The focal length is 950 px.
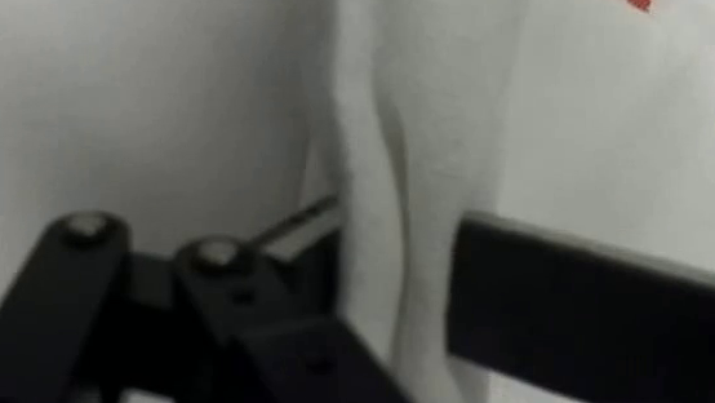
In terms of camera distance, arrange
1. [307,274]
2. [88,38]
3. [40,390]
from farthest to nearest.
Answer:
1. [88,38]
2. [307,274]
3. [40,390]

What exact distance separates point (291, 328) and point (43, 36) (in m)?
0.211

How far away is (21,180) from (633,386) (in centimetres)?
21.4

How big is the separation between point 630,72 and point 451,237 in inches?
7.46

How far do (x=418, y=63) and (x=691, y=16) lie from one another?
22.3 cm

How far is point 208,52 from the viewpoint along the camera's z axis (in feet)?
0.985

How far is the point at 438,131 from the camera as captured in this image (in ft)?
0.489

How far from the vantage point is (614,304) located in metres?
0.140

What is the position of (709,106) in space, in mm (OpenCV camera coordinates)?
(117, -33, 336)

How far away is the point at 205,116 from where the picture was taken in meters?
0.307

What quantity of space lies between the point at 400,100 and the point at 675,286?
1.82 inches

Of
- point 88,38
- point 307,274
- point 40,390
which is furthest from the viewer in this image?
point 88,38

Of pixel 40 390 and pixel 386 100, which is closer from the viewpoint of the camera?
pixel 40 390

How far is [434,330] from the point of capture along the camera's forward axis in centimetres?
15.2

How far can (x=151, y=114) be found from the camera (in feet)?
0.988

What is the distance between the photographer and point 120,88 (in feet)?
0.970

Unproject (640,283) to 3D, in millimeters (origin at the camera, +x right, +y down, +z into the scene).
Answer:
(38, 11, 138)

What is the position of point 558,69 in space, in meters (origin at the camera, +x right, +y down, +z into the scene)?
(0.063, -0.042, 0.309)

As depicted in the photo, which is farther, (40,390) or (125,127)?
(125,127)

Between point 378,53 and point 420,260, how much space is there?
0.033 metres

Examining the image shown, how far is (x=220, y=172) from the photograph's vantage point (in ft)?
1.031

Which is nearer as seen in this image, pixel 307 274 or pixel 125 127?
pixel 307 274

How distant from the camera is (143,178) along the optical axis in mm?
307
